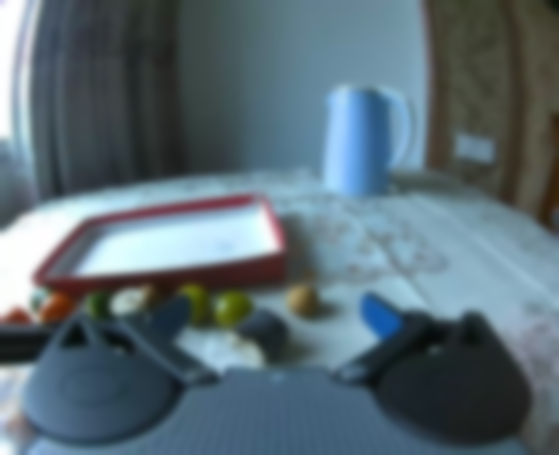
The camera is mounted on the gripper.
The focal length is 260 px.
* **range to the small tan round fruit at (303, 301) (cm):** 21.7
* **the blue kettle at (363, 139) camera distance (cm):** 47.8
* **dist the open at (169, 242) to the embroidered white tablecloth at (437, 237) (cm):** 39.6
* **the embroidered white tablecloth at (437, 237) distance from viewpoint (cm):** 34.4
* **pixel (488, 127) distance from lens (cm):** 69.0
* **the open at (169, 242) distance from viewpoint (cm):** 34.8
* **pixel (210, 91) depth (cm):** 117.5
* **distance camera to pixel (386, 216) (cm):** 41.7
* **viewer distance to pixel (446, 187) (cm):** 59.7
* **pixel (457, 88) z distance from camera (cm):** 68.8
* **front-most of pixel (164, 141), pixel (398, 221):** pixel (398, 221)
